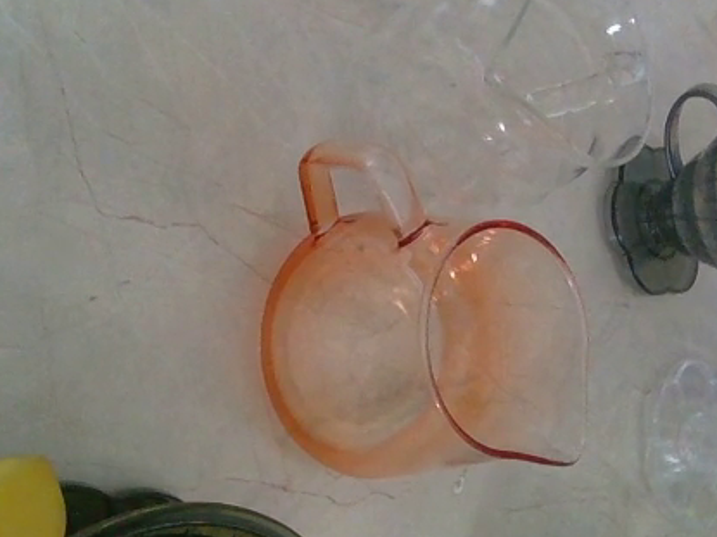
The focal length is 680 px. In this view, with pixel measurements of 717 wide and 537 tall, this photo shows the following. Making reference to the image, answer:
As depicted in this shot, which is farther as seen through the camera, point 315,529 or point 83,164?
point 315,529

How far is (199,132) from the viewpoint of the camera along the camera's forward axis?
25.4 centimetres

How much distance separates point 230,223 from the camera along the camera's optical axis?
25.8cm

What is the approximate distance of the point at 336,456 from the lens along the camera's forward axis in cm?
26.2

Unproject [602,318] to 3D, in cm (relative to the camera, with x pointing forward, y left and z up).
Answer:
(37.9, -13.8, -2.8)

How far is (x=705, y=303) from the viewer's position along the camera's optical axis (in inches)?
17.55

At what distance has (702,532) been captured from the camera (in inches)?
16.33

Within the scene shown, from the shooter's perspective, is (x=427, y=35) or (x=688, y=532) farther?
(x=688, y=532)

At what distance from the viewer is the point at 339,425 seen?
266 millimetres

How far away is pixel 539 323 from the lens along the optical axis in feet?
0.995

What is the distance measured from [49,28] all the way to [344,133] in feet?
0.390

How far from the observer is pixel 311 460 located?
0.267 meters

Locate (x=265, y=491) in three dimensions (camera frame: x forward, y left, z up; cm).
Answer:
(25.5, 3.4, -8.2)

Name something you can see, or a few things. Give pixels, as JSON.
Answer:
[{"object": "orange pitcher", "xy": [422, 354]}]

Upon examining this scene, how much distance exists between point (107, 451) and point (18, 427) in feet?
0.093

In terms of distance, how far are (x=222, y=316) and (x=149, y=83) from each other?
0.088 meters

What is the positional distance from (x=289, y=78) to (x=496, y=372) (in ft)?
0.519

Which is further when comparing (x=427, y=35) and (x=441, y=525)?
(x=427, y=35)
